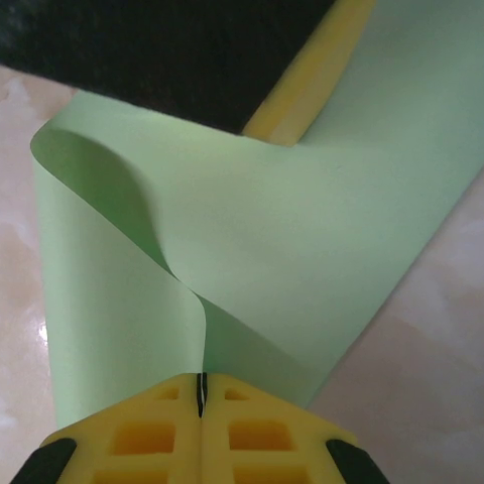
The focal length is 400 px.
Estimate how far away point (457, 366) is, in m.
0.083
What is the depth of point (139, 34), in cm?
4.6
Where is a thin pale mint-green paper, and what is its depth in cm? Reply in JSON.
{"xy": [208, 249], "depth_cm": 9.9}
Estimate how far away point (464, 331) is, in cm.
8.4
